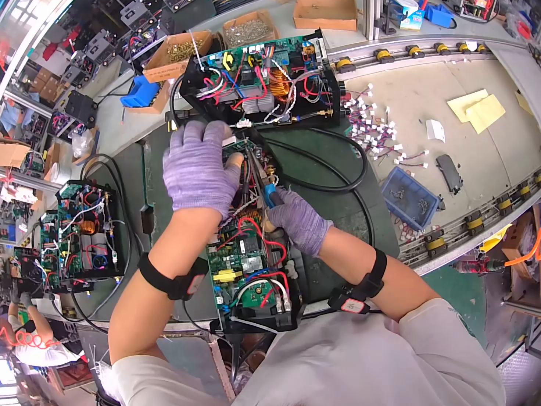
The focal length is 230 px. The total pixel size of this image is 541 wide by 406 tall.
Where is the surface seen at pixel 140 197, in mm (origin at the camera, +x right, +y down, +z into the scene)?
(-401, -18, 618)

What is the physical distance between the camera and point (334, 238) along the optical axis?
297 mm

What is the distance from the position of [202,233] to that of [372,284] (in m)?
0.244

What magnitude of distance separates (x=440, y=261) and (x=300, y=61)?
0.526 metres

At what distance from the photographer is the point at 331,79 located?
33.7 cm

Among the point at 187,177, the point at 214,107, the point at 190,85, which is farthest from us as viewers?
the point at 214,107

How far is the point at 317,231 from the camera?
11.51 inches

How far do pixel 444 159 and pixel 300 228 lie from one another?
539mm

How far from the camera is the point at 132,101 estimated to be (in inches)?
24.32

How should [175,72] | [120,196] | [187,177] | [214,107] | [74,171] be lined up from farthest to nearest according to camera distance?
[74,171], [120,196], [175,72], [214,107], [187,177]

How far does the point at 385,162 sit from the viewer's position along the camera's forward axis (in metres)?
0.544

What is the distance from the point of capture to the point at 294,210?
293 mm

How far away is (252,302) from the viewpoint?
320 millimetres

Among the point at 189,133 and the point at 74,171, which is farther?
the point at 74,171

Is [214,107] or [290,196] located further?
[214,107]

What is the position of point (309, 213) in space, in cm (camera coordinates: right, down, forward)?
(5.2, 1.3, 30.0)

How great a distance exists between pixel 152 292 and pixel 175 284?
1.27 inches

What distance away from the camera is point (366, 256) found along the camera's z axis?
0.300m

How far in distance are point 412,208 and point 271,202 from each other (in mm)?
400

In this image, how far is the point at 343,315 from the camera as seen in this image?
0.368m

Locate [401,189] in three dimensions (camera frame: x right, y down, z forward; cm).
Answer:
(33.7, -3.4, 50.9)

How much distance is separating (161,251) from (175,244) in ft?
0.074
